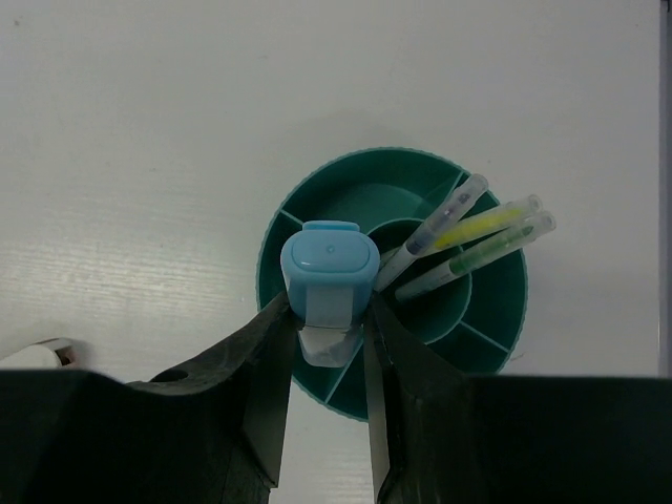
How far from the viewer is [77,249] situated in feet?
0.954

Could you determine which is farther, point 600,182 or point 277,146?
point 600,182

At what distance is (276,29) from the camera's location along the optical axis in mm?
324

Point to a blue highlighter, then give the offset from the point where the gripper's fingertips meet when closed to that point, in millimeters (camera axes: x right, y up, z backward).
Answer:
(329,263), offset (2, 16, 57)

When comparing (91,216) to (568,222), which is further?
(568,222)

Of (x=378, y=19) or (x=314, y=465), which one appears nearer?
(x=314, y=465)

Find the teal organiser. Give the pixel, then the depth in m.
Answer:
[494, 305], 0.243 m

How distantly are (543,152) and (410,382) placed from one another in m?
0.326

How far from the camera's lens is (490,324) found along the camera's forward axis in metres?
0.238

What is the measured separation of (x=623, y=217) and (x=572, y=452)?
0.382 metres

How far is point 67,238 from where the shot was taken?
29.1cm

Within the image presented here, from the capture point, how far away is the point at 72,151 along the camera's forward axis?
297 mm

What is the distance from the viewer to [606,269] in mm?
336

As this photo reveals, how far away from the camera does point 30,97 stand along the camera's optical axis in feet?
0.977

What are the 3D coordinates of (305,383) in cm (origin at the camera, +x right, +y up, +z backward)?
(-2.0, -6.8, -20.9)

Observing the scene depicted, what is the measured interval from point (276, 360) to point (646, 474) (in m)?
0.084

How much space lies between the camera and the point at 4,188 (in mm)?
289

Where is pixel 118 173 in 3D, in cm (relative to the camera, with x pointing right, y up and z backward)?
(-16.6, 5.5, -29.9)

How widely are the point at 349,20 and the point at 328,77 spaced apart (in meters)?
0.053
